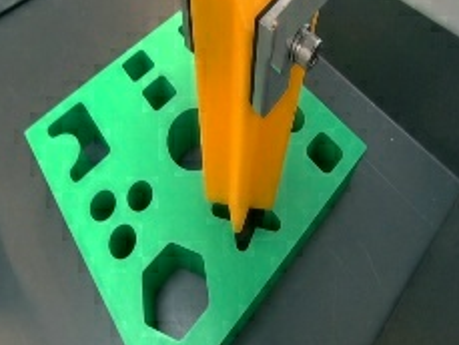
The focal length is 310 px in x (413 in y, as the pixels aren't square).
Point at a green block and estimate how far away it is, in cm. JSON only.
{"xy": [115, 201], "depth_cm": 28.0}
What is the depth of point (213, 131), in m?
0.177
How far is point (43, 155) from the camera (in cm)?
28.8
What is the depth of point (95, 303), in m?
0.278
